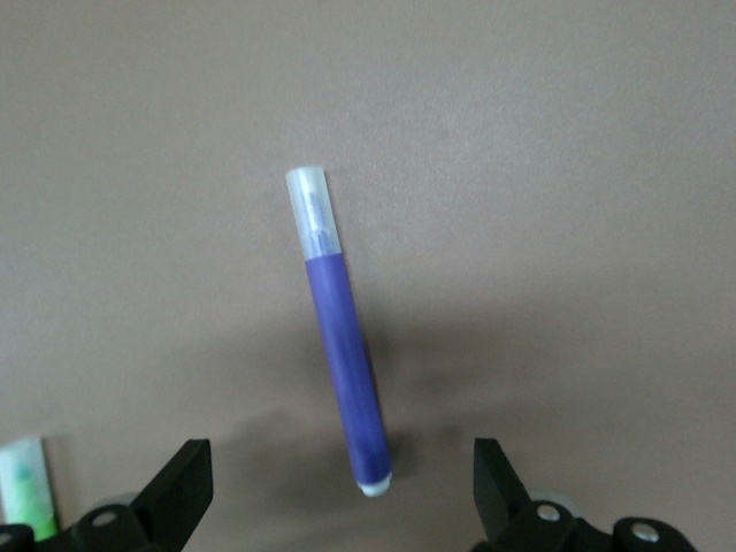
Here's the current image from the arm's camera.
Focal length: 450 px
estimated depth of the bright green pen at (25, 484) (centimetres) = 19
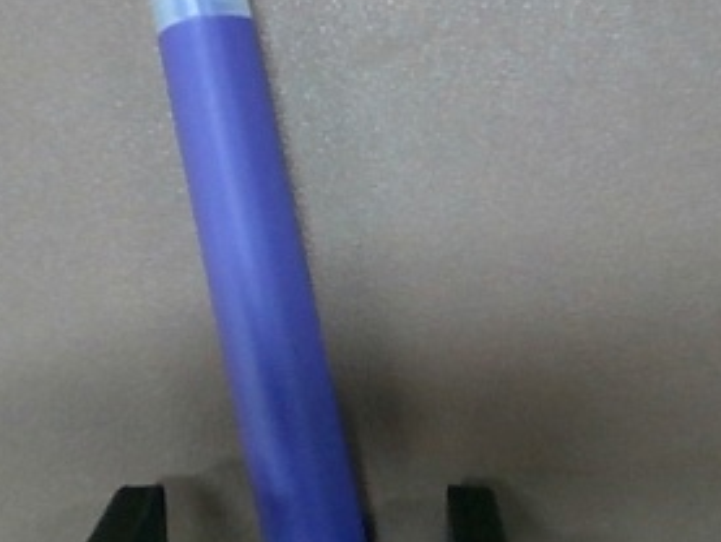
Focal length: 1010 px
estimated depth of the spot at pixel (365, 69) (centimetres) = 15
